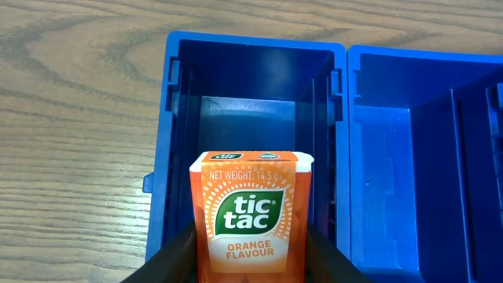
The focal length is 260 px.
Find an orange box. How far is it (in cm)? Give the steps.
Position in the image: (250, 185)
Edges: (195, 217), (306, 217)
Size in the image = 306 − 195 = 111 px
Physical size ≈ 3.3 cm
Distance from the camera = focal length × physical size / size in the image = 260 × 3.3 / 111 = 7.7 cm
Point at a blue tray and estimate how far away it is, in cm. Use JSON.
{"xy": [390, 112], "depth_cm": 22.0}
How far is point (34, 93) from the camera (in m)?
0.213
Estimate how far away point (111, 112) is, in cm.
21.3
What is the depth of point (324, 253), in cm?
6.7
